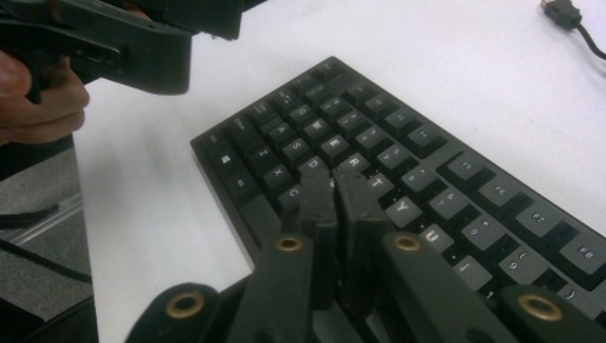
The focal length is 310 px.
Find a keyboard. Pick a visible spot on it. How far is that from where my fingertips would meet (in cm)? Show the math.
Where the fingertips would meet: pixel (327, 189), depth ≈ 11.2 cm
Keyboard: pixel (329, 123), depth ≈ 20.0 cm
Forward = object depth - fingertip depth = 20.0 - 11.2 = 8.8 cm
Right of the fingertips ≈ 0.8 cm
Down from the fingertips ≈ -3.7 cm
Straight-line distance = √(forward² + right² + down²) = √(8.8² + 0.8² + (-3.7)²) = 9.6 cm
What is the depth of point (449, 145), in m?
0.168
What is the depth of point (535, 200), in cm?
13.8
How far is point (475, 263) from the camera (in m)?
0.127
